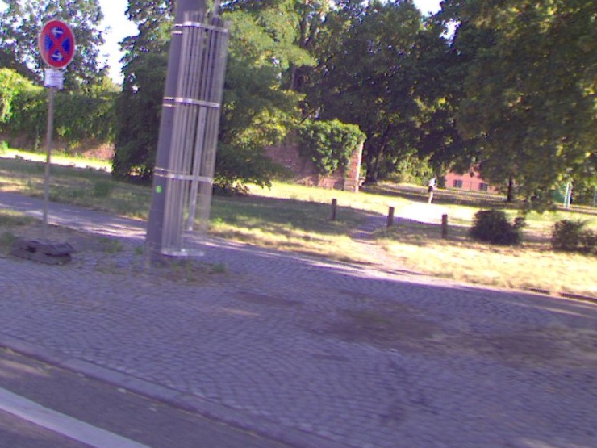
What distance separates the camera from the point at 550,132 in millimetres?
15028

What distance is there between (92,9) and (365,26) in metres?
22.0

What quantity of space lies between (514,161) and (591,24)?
120 inches

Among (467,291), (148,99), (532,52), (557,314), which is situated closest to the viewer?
(557,314)

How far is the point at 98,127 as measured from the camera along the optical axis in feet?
157

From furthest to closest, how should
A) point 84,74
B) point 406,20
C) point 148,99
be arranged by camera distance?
point 84,74 > point 406,20 > point 148,99

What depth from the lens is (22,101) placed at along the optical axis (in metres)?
48.6

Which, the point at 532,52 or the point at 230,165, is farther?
the point at 230,165

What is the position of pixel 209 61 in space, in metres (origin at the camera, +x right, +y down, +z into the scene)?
(-1.15, -2.01, 10.14)

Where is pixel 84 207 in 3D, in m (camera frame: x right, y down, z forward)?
(-4.35, -0.32, 16.02)

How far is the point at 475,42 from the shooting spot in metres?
46.8

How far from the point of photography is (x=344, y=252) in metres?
13.9

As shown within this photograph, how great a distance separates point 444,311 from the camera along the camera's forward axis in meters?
9.73

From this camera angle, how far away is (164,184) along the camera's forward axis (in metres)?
10.5

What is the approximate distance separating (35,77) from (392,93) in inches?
1021

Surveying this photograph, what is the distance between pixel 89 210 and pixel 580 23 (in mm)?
10480

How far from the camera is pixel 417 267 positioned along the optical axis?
1347 centimetres

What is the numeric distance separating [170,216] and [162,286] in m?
1.41

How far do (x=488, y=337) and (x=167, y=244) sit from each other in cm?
428

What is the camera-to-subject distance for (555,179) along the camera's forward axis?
48.2 feet

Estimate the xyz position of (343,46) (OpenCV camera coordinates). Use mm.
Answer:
(2959, -11395, 52470)

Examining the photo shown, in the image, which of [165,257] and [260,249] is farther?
[260,249]

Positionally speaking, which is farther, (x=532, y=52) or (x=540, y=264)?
(x=532, y=52)
